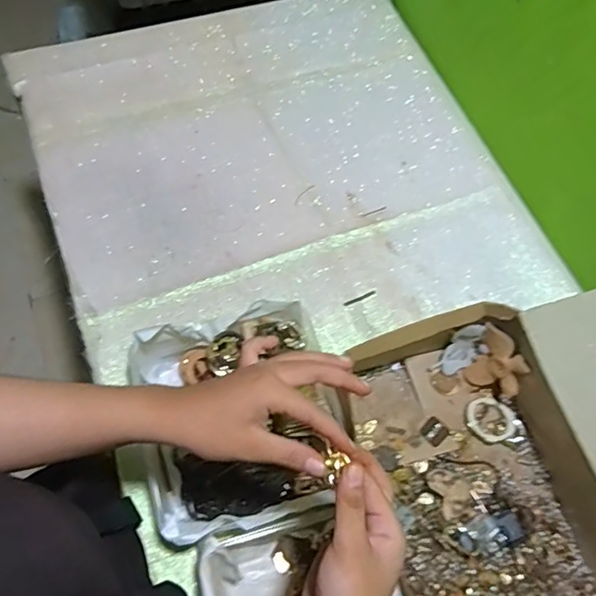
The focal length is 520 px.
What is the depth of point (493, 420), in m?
0.57
